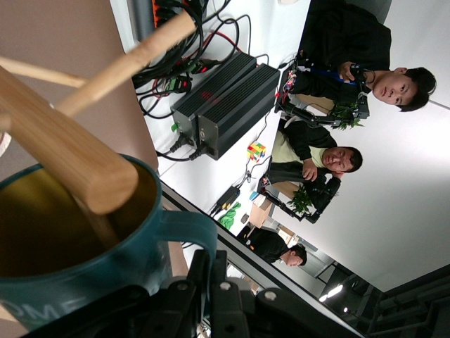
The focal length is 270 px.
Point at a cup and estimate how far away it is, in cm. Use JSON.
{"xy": [106, 275], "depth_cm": 10.4}
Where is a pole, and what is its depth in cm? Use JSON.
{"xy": [64, 151], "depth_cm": 11.0}
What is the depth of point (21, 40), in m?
0.304
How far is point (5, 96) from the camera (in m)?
0.126
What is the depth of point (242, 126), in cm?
65.2
